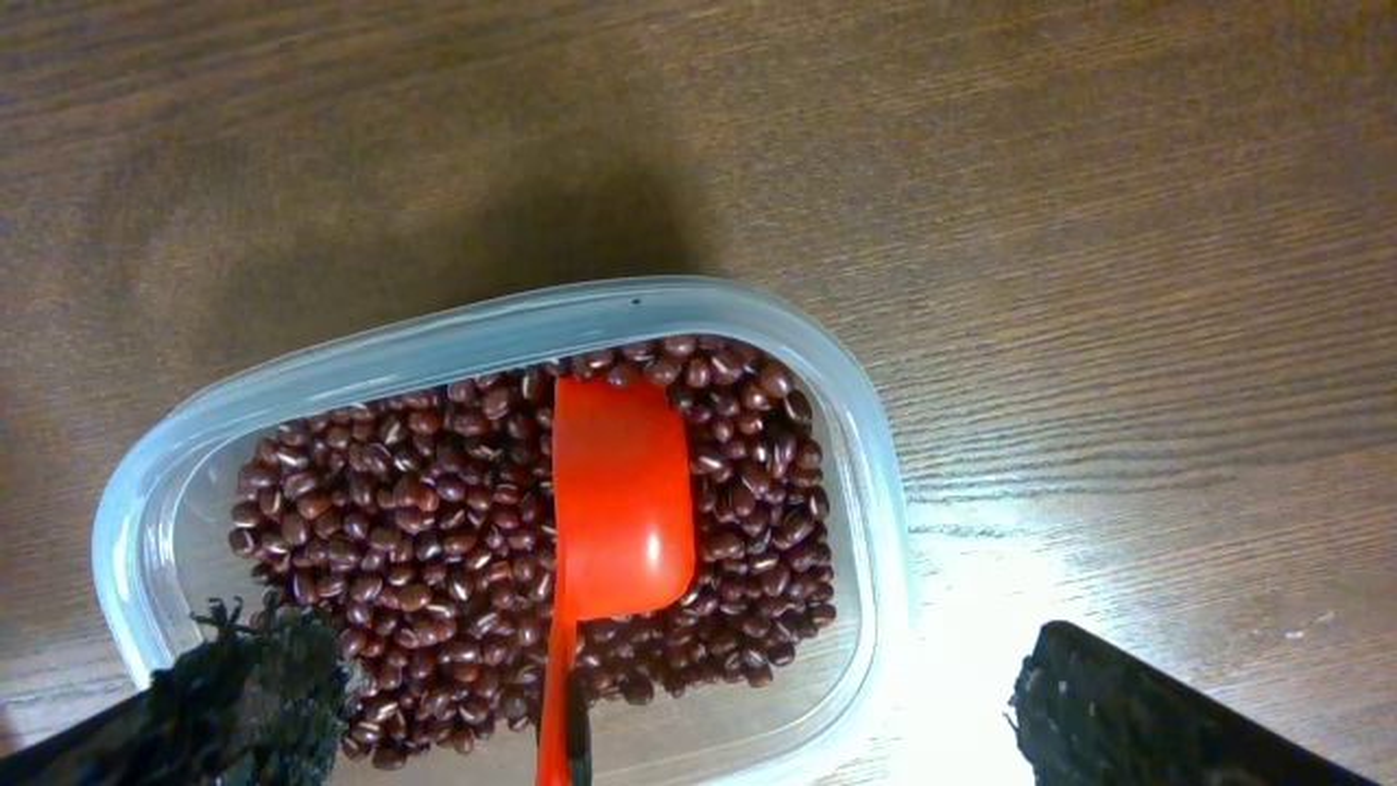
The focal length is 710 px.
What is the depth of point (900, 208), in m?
0.200
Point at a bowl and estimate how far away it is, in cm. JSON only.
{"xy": [730, 734], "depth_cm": 17.0}
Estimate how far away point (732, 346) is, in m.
0.152
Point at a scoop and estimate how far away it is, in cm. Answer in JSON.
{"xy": [623, 511], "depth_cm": 14.5}
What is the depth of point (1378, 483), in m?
0.228
